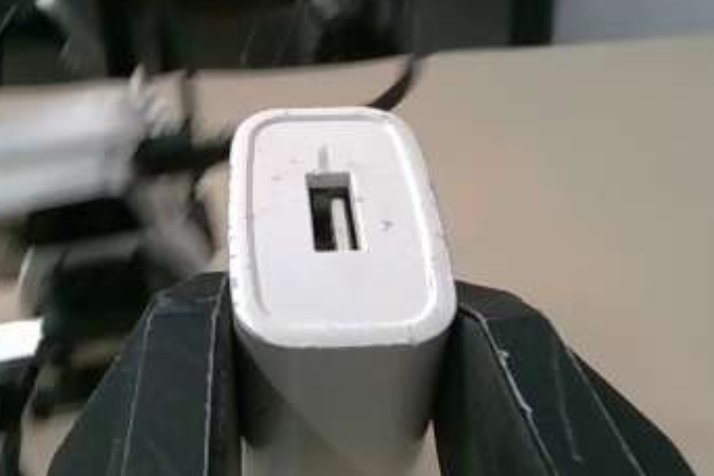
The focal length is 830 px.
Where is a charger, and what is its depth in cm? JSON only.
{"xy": [343, 293], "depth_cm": 8.4}
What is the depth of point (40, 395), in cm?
25.9
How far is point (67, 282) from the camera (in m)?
0.247
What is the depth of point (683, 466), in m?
0.064
